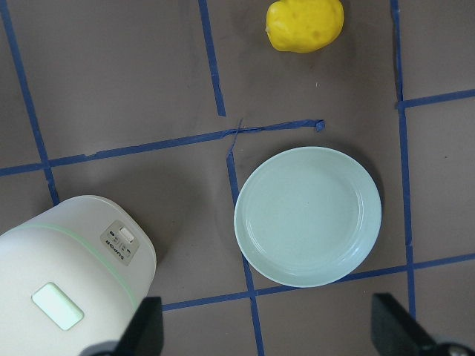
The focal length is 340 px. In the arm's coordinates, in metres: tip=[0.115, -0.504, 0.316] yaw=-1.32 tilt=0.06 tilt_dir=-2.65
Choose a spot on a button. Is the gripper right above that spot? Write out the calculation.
Button: pixel (124, 231)
Where the gripper would land: (245, 187)
Gap right in the picture ~ -0.146 m
Gap up in the picture ~ -0.041 m
Picture right, in the arm's axes = (cos(yaw), sin(yaw)) = (cos(-1.32), sin(-1.32)) = (0.248, -0.969)
Picture up, in the arm's axes = (-sin(yaw), cos(yaw)) = (0.969, 0.248)
Move = gap right * picture right + gap up * picture up = -0.146 * (0.248, -0.969) + (-0.041) * (0.969, 0.248) = (-0.076, 0.131) m
Target = tip + move = (0.115, -0.504) + (-0.076, 0.131) = (0.039, -0.373) m
Length of the move = sqrt((-0.076)**2 + 0.131**2) = 0.151 m
Lined up (within 0.02 m)? 0.151 >= 0.02, so no
